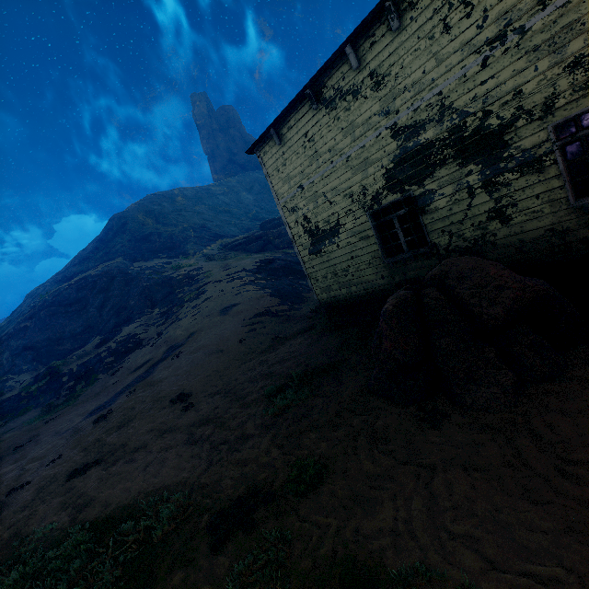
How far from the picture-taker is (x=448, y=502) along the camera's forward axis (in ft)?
9.71

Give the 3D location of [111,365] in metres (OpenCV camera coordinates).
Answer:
(-12.55, 4.90, 20.23)

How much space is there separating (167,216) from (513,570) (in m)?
51.3

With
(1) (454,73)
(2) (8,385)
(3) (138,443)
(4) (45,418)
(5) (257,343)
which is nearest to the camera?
(1) (454,73)

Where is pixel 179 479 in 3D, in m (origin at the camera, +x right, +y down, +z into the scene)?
(-2.11, 3.37, 5.37)

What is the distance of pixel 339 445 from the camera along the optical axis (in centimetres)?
449

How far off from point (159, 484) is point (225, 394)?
11.4 feet

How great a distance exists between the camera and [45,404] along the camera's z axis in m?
19.6

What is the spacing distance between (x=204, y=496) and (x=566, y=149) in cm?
856

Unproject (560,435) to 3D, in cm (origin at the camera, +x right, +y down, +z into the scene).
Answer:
(290, 154, 320)

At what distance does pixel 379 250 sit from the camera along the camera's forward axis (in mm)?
8461

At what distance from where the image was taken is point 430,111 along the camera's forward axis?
21.0 feet

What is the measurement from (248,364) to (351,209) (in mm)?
6568

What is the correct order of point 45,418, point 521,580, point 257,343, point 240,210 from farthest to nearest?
point 240,210 → point 45,418 → point 257,343 → point 521,580

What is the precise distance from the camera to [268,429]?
19.2 feet

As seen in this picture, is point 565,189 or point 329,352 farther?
point 329,352

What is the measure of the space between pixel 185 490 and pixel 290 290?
55.9 feet

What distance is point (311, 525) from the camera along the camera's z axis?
333 cm

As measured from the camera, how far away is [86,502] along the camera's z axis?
230 inches

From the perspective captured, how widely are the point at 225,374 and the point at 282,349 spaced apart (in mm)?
2271

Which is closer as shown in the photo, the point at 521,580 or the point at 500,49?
the point at 521,580

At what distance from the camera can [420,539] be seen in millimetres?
2756

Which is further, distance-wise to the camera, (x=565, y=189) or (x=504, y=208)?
(x=504, y=208)
